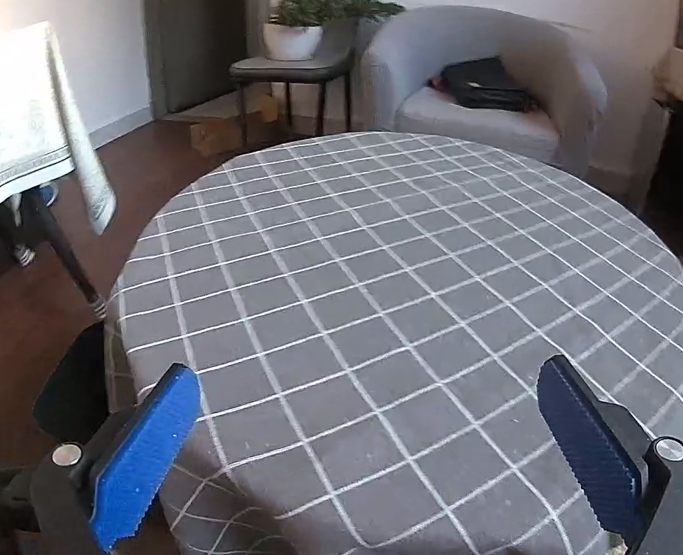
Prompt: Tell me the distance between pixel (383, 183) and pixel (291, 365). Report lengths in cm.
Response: 24.1 centimeters

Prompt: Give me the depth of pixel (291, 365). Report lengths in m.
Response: 0.238 meters

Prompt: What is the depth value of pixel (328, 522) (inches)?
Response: 6.5 inches

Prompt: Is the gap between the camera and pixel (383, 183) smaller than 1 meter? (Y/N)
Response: Y

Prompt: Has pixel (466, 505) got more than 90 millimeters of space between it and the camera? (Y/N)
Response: Y

